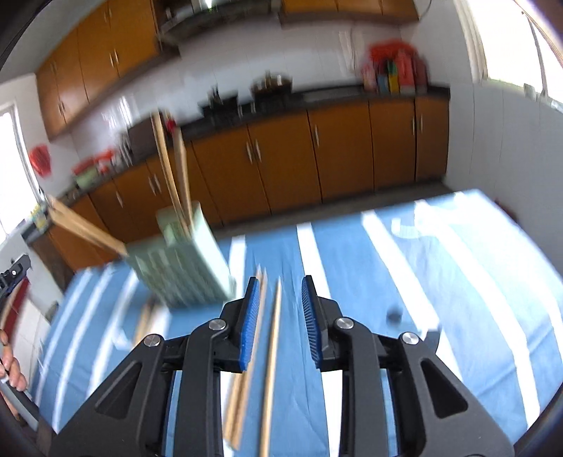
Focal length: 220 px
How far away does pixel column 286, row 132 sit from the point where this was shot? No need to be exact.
It's 126 cm away.

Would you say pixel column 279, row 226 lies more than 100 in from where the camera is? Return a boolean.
False

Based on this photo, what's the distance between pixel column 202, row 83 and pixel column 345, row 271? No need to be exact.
Somewhere around 189 cm.

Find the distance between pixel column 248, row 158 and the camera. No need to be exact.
It's roughly 134 cm from the lens.

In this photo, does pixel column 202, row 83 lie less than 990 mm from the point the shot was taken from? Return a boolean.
False

